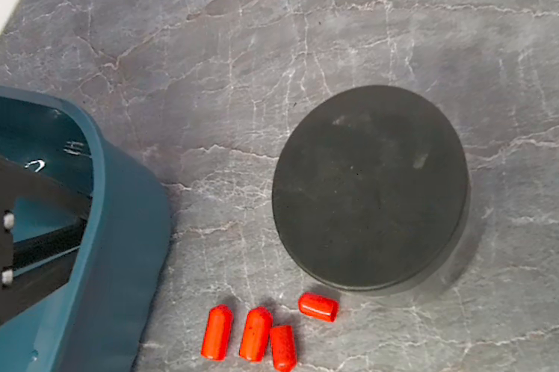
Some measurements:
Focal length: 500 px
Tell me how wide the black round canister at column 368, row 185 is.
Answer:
approximately 69mm
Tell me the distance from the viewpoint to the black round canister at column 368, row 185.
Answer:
approximately 170mm
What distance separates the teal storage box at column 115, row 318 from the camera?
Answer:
approximately 228mm
